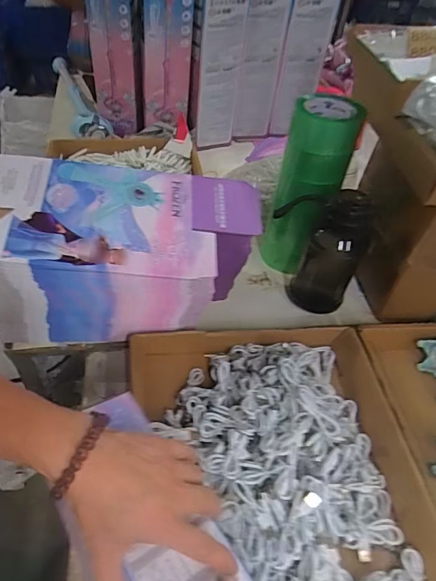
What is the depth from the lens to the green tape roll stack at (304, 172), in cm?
77.0
